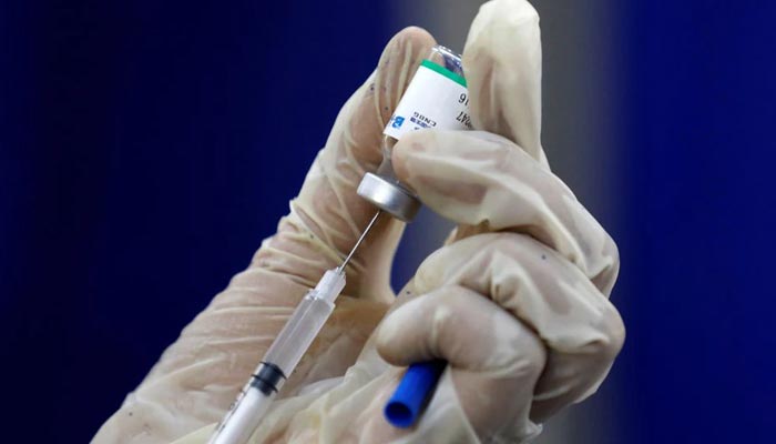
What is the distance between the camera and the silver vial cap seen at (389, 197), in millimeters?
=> 229 mm
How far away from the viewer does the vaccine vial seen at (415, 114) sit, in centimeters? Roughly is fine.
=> 23 cm
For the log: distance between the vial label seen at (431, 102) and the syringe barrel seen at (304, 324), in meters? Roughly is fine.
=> 0.05 m
